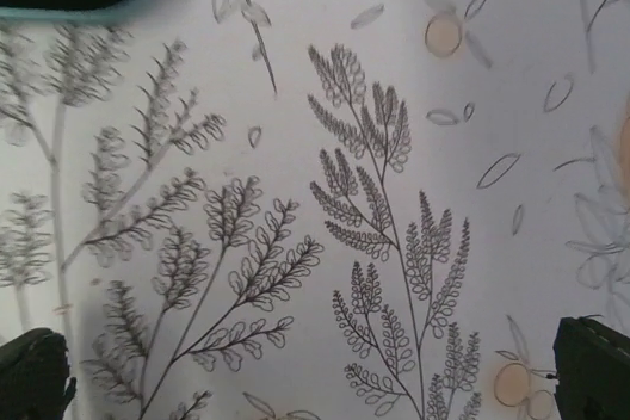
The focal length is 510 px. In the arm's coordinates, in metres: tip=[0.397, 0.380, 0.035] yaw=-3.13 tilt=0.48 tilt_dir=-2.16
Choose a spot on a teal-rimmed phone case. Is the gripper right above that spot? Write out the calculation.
Teal-rimmed phone case: at (115, 12)
Spot straight below the gripper: (291, 320)
Gap right in the picture: about -0.035 m
Gap up in the picture: about 0.065 m
Picture right, in the arm's axes = (cos(yaw), sin(yaw)) = (cos(-3.13), sin(-3.13)) = (-1.000, -0.012)
Picture up, in the arm's axes = (-sin(yaw), cos(yaw)) = (0.012, -1.000)
Move = gap right * picture right + gap up * picture up = -0.035 * (-1.000, -0.012) + 0.065 * (0.012, -1.000) = (0.036, -0.065) m
Goal = tip + move = (0.397, 0.380) + (0.036, -0.065) = (0.433, 0.315) m
Length of the move = sqrt(0.036^2 + (-0.065)^2) = 0.074 m
Lined up (within 0.02 m)? 0.074 >= 0.02, so no
